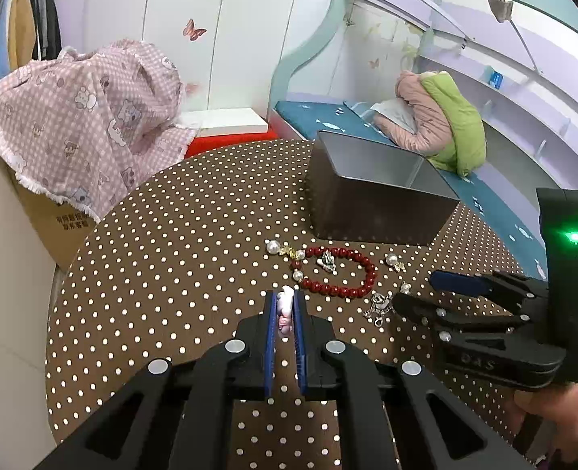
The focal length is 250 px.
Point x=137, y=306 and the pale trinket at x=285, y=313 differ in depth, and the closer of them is the pale trinket at x=285, y=313.
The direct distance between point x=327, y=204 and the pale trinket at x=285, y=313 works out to 11 cm.
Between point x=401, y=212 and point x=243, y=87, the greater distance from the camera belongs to point x=243, y=87.
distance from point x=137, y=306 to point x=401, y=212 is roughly 23 cm
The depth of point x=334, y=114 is 138 cm.
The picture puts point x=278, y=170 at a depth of 30 cm.
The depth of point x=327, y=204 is 20 cm.
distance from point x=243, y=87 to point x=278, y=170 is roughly 126 cm
